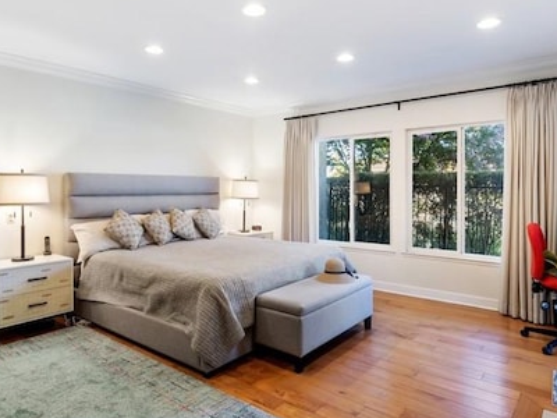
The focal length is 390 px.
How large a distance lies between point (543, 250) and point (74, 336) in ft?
14.2

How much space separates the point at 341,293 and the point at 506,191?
2.24 m

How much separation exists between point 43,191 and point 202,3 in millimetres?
2272

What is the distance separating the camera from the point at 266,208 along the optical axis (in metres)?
6.40

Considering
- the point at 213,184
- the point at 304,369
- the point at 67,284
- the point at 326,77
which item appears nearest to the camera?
the point at 304,369

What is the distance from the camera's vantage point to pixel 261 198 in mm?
6468

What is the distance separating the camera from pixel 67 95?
4215 mm

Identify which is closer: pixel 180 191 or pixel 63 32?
pixel 63 32

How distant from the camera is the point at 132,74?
4.42 m

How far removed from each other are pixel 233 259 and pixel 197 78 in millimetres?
2304

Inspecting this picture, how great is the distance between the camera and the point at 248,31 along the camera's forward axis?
319 centimetres

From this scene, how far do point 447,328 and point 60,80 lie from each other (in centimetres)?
472

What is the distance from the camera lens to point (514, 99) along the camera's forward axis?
4.11 metres

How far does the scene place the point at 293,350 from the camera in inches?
116

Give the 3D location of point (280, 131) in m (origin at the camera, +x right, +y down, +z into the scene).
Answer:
(0.03, -1.23, 6.20)

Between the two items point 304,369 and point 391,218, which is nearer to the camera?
point 304,369

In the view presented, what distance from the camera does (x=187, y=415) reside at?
7.81 ft

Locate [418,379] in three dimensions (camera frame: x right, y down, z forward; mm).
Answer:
(999, 1215, 2870)

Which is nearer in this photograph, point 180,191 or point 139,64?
point 139,64

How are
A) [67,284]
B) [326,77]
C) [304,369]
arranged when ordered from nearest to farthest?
[304,369]
[67,284]
[326,77]

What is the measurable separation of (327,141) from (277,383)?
3.83 metres

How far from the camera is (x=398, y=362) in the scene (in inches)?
123

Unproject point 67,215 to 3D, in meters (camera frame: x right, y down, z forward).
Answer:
(-2.26, 0.06, 4.19)
